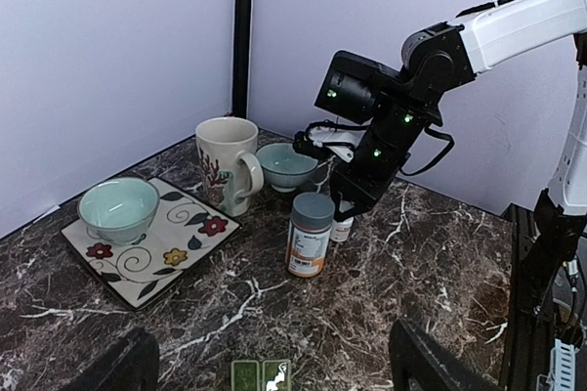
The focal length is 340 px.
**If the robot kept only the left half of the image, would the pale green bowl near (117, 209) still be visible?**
Yes.

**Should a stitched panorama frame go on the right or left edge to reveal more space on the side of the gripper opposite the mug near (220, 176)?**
Right.

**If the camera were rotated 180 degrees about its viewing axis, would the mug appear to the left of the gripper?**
No.

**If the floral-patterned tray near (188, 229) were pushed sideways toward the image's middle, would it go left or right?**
Right.

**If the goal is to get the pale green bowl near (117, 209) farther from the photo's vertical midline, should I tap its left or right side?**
Right.

